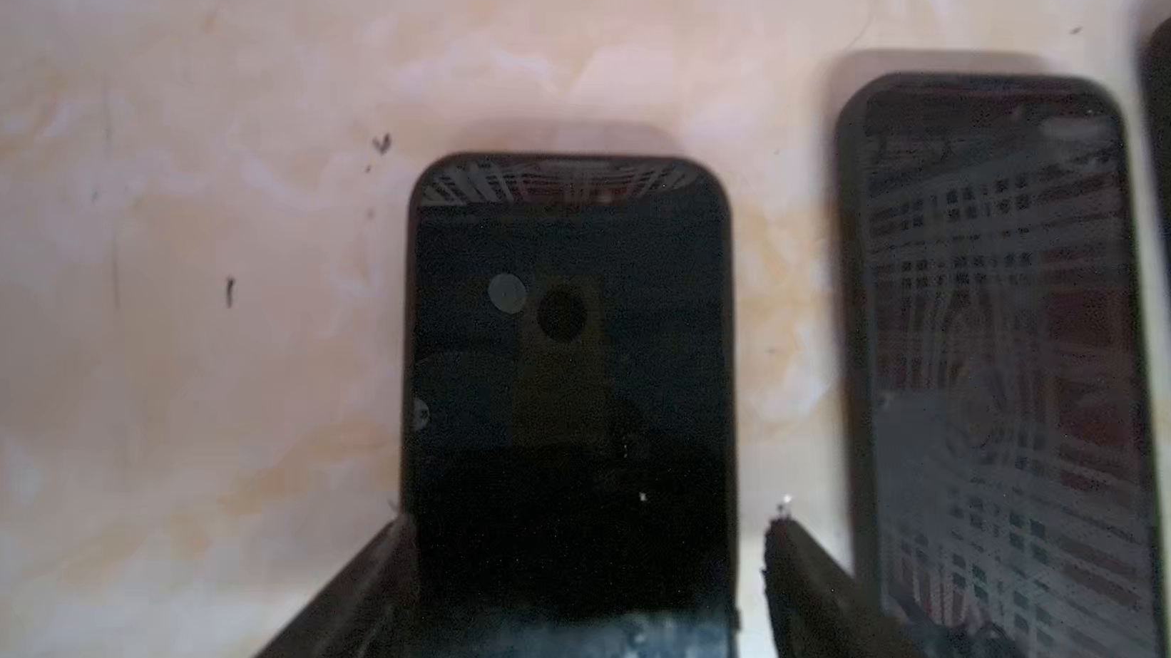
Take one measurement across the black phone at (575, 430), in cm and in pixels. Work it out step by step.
Actual size ≈ 7.1 cm
Edges: (404, 430), (733, 430)
Size in pixels = 733 - 404 = 329 px
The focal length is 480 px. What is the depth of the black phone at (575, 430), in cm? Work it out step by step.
Depth = focal length · actual size / size in pixels = 480 · 7.1 / 329 = 10.4 cm
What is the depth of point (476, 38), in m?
0.122
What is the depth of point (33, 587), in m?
0.103
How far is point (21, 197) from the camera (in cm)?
11.0
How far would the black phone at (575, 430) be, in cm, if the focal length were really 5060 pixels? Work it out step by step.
Depth = focal length · actual size / size in pixels = 5060 · 7.1 / 329 = 109.2 cm
